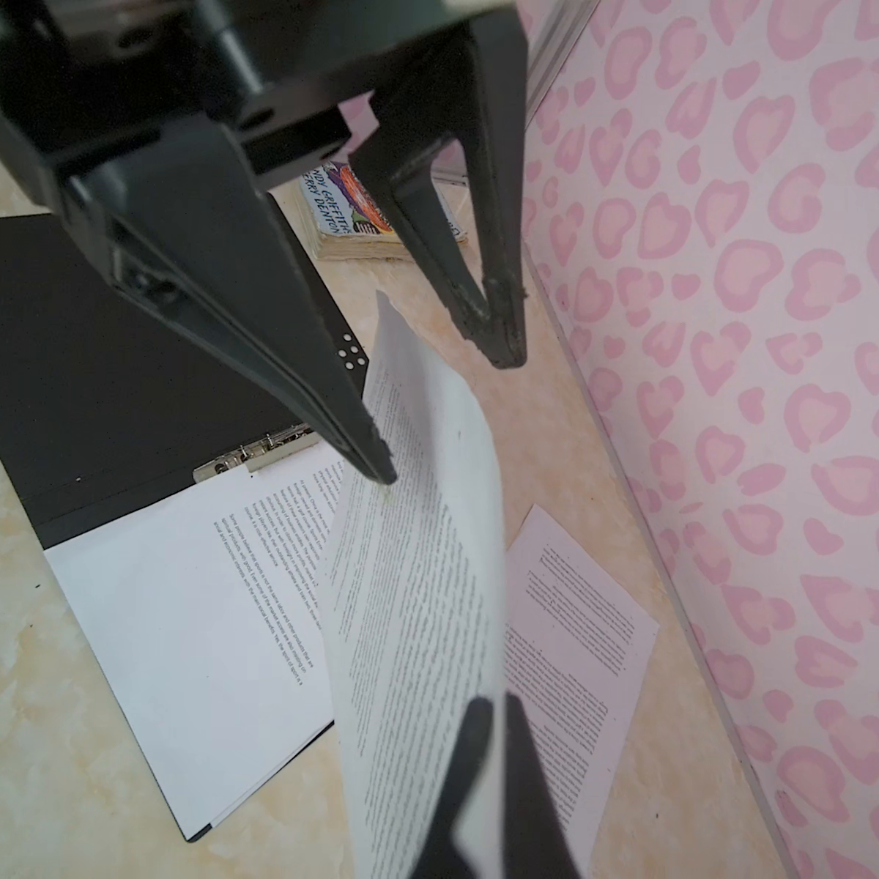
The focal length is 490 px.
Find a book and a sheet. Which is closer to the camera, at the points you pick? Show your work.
Book: pixel (343, 227), depth ≈ 55.8 cm
Sheet: pixel (187, 584), depth ≈ 38.2 cm
Depths: 38.2 < 55.8
Closer to the camera: sheet
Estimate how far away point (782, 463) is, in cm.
53.5
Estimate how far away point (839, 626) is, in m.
0.512
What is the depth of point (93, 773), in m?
0.318
